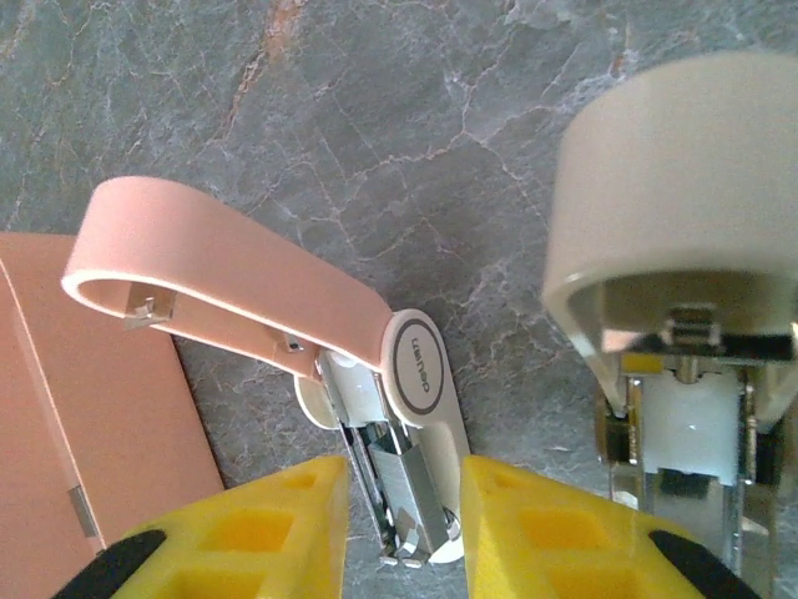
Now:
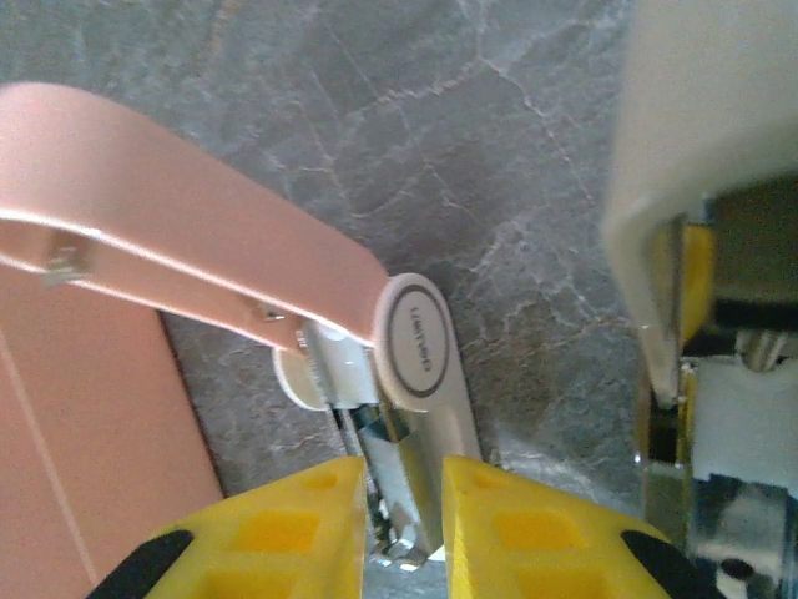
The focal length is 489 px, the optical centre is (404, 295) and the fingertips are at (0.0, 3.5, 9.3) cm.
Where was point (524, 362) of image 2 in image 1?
[508, 383]
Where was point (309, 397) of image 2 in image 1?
[324, 418]
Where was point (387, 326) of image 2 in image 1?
[392, 354]
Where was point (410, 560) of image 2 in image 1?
[414, 560]
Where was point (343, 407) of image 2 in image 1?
[353, 426]
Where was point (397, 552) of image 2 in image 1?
[402, 554]
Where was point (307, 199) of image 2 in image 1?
[318, 244]
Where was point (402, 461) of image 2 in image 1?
[406, 471]
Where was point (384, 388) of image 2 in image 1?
[391, 407]
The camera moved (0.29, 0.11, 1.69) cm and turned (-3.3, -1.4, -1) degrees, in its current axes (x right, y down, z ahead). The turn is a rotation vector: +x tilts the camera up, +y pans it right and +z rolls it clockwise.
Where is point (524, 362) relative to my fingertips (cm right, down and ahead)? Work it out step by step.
In image 1: (508, 383)
Lens distortion: small
Without the rotation = (508, 383) rotated by (3.3, 1.4, 1) degrees = (518, 356)
Parallax in x = 518 - 524 = -6 px, too small to triangulate
Depth by eye ≈ 9.7 cm
Right of the camera = (x - centre x) × depth / focal length = (524 - 404) × 9.7 / 489 = 2.4 cm
Down from the camera = (y - centre y) × depth / focal length = (362 - 295) × 9.7 / 489 = 1.3 cm
From the fingertips = (right, down, depth) - fingertips = (2.4, 1.3, 9.7) - (0.0, 3.5, 9.3) = (2.4, -2.2, 0.4) cm
Between the fingers? no
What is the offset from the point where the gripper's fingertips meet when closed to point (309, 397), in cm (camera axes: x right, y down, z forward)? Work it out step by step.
In image 1: (324, 418)
Lens distortion: small
Without the rotation = (324, 418) rotated by (3.3, 1.4, 1) degrees = (335, 387)
Parallax in x = 335 - 309 = 26 px
Pixels from centre = 335 - 404 = -69 px
Depth = (focal length × move right - pixels from centre × move ahead) / parallax = (489 × 0.29 - (-69) × 1.69) / 26 = (141.81 - (-116.61)) / 26 = 258.42 / 26 = 9.9 cm
Right of the camera = (x - centre x) × depth / focal length = (309 - 404) × 9.9 / 489 = -1.9 cm
Down from the camera = (y - centre y) × depth / focal length = (397 - 295) × 9.9 / 489 = 2.1 cm
From the fingertips = (right, down, depth) - fingertips = (-1.9, 2.1, 9.9) - (0.0, 3.5, 9.3) = (-1.9, -1.4, 0.6) cm
Between the fingers? maybe
